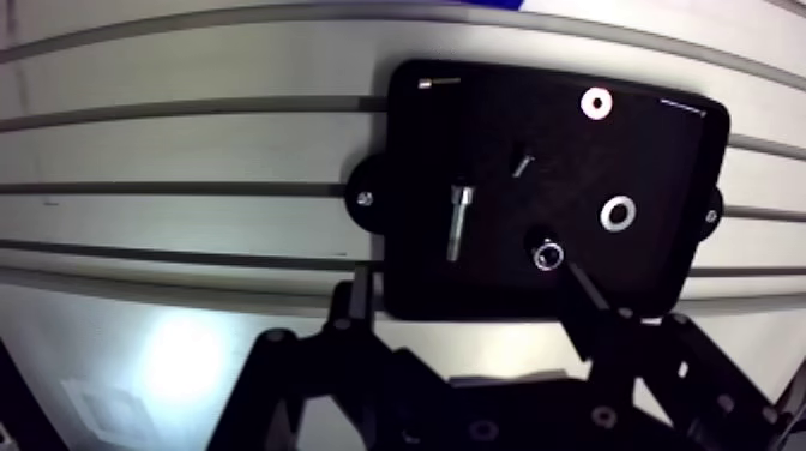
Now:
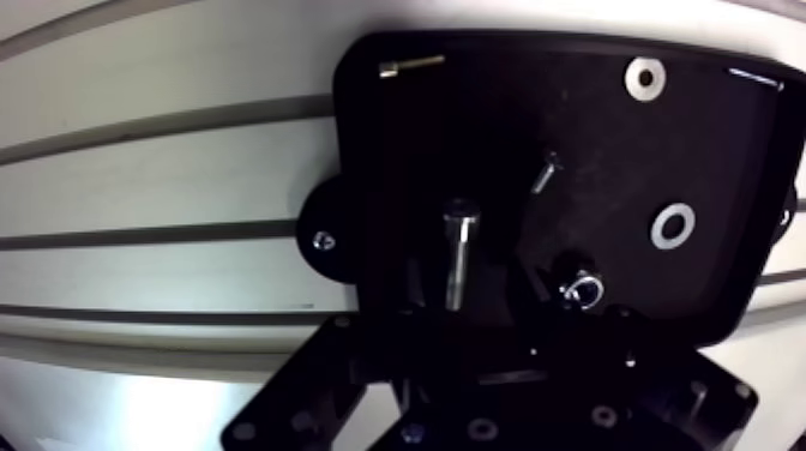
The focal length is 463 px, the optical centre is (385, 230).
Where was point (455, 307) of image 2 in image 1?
[453, 259]
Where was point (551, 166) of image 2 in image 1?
[527, 157]
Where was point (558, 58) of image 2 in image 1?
[536, 85]
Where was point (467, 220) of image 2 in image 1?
[467, 188]
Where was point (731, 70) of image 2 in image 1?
[662, 100]
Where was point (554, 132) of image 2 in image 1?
[530, 136]
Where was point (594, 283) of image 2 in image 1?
[556, 249]
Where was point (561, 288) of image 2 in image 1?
[531, 250]
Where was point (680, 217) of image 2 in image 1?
[624, 207]
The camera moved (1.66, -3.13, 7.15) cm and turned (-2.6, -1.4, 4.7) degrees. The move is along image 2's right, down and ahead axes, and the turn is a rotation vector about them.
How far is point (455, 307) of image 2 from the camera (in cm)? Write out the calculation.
Same point in image 1: (453, 259)
Lens distortion: small
Without the rotation = (453, 259) rotated by (2.6, 1.4, -4.7) degrees = (466, 232)
Shift in y = 232 − 307 = -75 px
Pixels from centre = 232 − 230 = 2 px
Depth = (focal length × move down − pixels from centre × move ahead) ÷ shift = (463 × (-3.13) − 2 × 7.15) ÷ (-75) = (-1449.19 − 14.3) ÷ (-75) = -1463.49 ÷ (-75) = 19.5 cm
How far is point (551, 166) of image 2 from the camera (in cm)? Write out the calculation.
Same point in image 1: (527, 157)
Lens distortion: too large to triangulate
Depth ≈ 15.8 cm
